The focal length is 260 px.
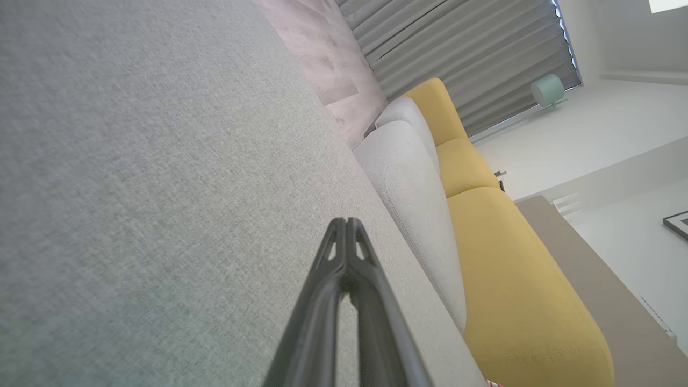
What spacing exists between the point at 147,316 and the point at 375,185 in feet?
1.865

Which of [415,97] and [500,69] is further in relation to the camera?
[500,69]

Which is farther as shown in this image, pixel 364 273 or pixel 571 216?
pixel 571 216

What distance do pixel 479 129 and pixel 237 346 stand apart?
151.61 inches

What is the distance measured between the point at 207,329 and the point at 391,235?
28.4 centimetres

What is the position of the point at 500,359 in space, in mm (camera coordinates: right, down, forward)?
(449, 444, 732)

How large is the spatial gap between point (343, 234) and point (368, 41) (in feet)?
12.149

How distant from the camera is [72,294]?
9.0 centimetres

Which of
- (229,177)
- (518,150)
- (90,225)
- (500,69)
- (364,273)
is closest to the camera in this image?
(364,273)

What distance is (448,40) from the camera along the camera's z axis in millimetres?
3002

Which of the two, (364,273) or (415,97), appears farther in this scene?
(415,97)

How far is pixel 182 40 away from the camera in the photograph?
18.3 cm

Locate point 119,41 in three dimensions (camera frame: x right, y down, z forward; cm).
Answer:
(-12.6, -9.3, 14.1)

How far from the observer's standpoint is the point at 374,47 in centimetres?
320.2

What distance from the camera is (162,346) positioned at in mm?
106

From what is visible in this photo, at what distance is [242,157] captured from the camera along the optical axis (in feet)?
0.597

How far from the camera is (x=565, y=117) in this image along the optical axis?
244.0cm

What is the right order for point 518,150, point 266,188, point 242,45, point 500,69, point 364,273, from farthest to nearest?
1. point 500,69
2. point 518,150
3. point 242,45
4. point 266,188
5. point 364,273

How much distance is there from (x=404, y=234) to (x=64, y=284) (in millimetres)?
609

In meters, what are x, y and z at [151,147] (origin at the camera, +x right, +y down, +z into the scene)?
(-0.099, -0.030, 0.132)

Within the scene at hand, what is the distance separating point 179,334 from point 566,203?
2.193m

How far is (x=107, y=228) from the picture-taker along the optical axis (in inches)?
4.13

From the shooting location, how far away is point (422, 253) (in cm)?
65.9
